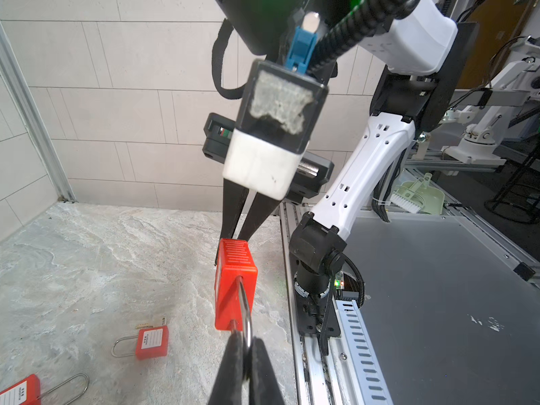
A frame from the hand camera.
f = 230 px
Of the cropped red padlock seen at x=17, y=390 and the marble floor seen at x=68, y=280, which is a longer way from the camera? Answer: The marble floor.
Please determine how far apart the spare red padlock seen at x=152, y=342 and the marble floor seen at x=68, y=280 are. Answer: 0.265 m.
What distance separates the spare red padlock seen at x=152, y=342 from the camera? Answer: 0.331 m.
which is deeper pixel x=426, y=366 or pixel x=72, y=177 Answer: Pixel x=72, y=177.
Tell me: pixel x=270, y=150 or pixel x=94, y=289, which is nearer the camera? Answer: Pixel x=270, y=150.
Please identify which of pixel x=348, y=375 and pixel x=159, y=165 is nearest the camera. Answer: Pixel x=348, y=375.
